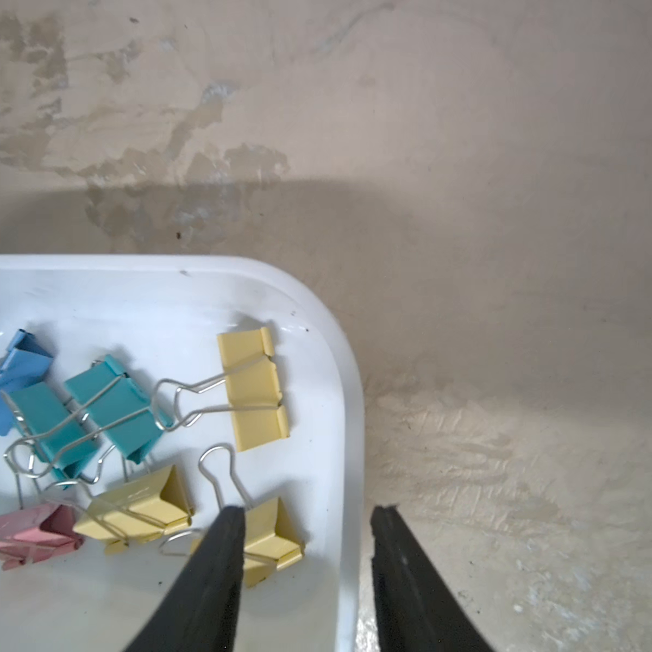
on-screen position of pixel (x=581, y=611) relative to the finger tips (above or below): below
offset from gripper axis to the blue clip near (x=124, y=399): 9.8 cm to the left, 3.2 cm down
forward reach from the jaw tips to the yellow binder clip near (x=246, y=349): 9.3 cm
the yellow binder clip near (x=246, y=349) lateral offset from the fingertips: 3.2 cm to the left
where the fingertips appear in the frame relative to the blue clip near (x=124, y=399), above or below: below
